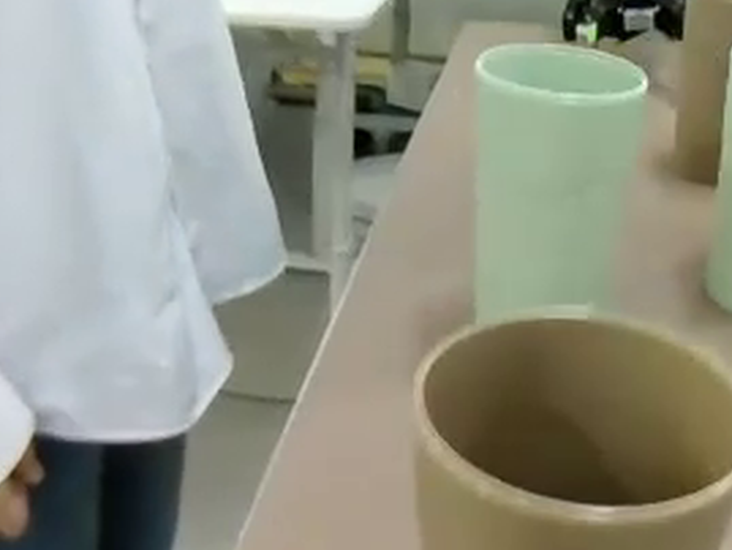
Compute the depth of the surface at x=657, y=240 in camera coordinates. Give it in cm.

66.8cm

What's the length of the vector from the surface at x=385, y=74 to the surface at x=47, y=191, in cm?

260.1cm

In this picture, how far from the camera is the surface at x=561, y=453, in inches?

11.0in

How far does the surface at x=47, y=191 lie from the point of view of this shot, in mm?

575mm

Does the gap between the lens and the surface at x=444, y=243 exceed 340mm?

yep

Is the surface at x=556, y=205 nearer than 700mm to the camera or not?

yep

